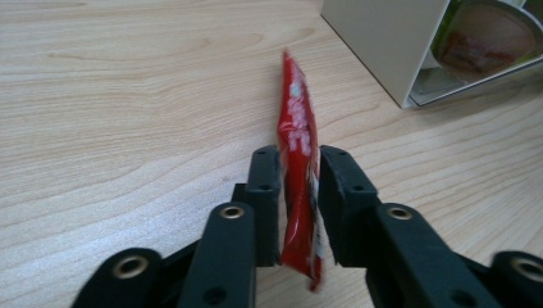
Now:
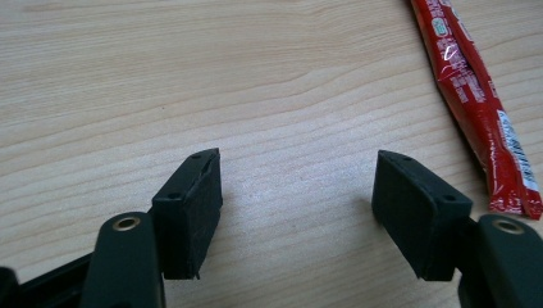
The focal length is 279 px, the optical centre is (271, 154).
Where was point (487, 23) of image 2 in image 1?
[324, 101]
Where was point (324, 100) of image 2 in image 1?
[154, 199]
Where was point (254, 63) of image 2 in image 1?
[79, 158]
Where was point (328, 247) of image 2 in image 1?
out of view
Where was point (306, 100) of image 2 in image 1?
[134, 201]
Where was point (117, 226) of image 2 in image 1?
on the gripper
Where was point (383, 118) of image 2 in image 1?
hidden
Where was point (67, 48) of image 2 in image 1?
out of view
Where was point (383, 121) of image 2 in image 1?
hidden
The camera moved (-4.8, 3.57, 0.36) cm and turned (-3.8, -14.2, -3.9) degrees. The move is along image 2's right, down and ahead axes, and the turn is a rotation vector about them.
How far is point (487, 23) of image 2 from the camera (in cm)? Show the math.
Same point in image 1: (324, 101)
Lens distortion: small
Without the rotation = (324, 101) rotated by (3.8, 14.2, 3.9) degrees = (407, 83)
Parallax in x = 407 - 487 = -80 px
Pixels from centre = 407 - 271 = 136 px
Depth = (focal length * move right - pixels from centre * move ahead) / parallax = (279 * (-4.8) - 136 * 0.36) / (-80) = (-1339.2 - 48.96) / (-80) = -1388.16 / (-80) = 17.4 cm
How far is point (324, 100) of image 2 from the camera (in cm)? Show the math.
Same point in image 1: (154, 199)
Lens distortion: small
Without the rotation = (154, 199) rotated by (3.8, 14.2, 3.9) degrees = (228, 173)
Parallax in x = 228 - 324 = -96 px
Pixels from centre = 228 - 271 = -43 px
Depth = (focal length * move right - pixels from centre * move ahead) / parallax = (279 * (-4.8) - (-43) * 0.36) / (-96) = (-1339.2 - (-15.48)) / (-96) = -1323.72 / (-96) = 13.8 cm
